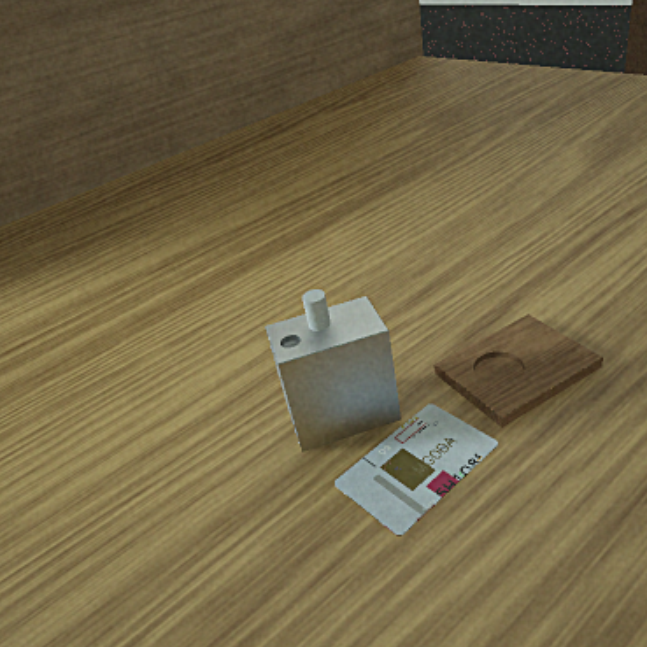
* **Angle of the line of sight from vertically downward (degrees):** 55
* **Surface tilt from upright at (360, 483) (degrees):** 90
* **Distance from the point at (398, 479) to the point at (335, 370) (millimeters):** 72
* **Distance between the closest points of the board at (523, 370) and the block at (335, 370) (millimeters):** 37
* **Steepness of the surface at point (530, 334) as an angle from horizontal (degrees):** 0
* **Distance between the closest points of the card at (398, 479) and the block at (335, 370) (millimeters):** 5
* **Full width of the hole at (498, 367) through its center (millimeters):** 33
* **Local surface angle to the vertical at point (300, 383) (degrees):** 0
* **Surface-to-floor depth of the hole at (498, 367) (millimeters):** 5
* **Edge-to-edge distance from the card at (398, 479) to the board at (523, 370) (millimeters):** 11
